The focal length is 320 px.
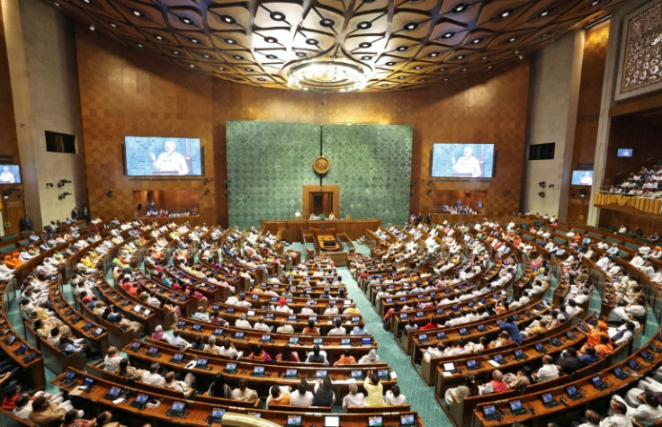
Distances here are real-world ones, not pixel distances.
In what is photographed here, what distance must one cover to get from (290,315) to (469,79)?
2253 centimetres

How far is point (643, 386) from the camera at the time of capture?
488 centimetres

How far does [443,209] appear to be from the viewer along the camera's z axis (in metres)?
25.1

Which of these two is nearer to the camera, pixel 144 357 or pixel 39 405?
pixel 39 405

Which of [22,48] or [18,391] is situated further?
[22,48]

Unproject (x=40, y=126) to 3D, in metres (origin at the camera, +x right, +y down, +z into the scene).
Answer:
(-14.39, -4.32, 15.77)

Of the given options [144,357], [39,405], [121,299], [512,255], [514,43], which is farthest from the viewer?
[514,43]

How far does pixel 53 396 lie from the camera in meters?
4.86

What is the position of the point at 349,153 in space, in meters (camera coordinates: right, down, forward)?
(1.39, -4.54, 23.98)

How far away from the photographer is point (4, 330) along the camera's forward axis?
6.41 meters

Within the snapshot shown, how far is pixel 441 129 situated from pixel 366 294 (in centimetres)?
1715

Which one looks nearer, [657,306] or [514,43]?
[657,306]

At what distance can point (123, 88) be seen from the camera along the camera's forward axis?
63.3 ft

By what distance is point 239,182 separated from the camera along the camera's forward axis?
22938mm

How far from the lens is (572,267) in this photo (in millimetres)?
11555

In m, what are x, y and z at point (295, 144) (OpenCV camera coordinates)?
(-2.62, -5.12, 23.55)

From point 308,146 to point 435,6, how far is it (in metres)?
13.4

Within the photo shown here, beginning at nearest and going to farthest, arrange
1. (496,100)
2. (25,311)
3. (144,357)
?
(144,357), (25,311), (496,100)

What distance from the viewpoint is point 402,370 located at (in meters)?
6.96

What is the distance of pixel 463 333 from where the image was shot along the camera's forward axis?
7.12 m

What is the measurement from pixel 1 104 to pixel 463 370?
66.1ft

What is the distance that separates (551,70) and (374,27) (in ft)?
48.1

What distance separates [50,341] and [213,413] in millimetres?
4412
